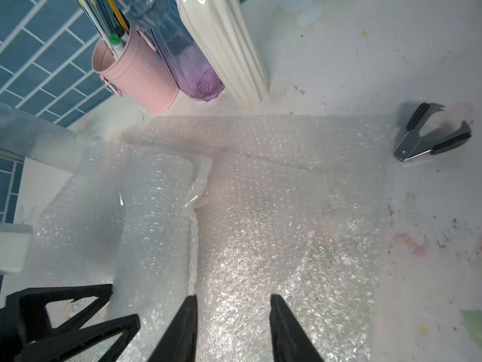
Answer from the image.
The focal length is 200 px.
The side of the image the bubble wrap at 290,219 must move toward to reach the staple remover at 415,146 is the right.
Vertical direction of the bubble wrap at 290,219 from the staple remover at 415,146 in the frame: down
